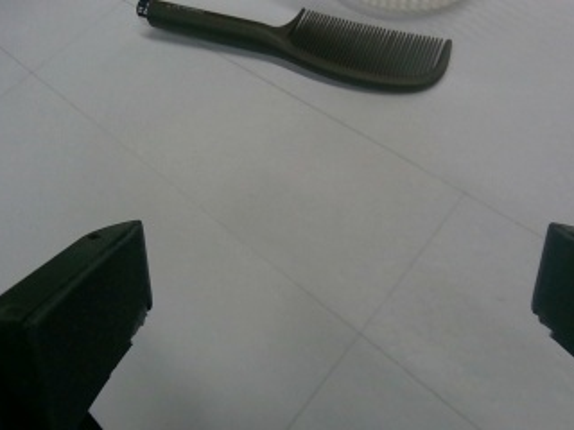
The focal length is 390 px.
Euclidean the spot at pixel x=6, y=51–the comb located at x=320, y=40 (cm) ... 25.2
nearest pick (the spot at pixel x=6, y=51, the comb located at x=320, y=40) ... comb located at x=320, y=40
the spot at pixel x=63, y=36 vs the spot at pixel x=174, y=117 farther ... spot at pixel x=63, y=36
the spot at pixel x=271, y=199 distance from lens (cm) ... 22.1
depth at the spot at pixel x=0, y=146 (cm) ... 27.4
camera range to the spot at pixel x=318, y=18 (cm) ... 26.3
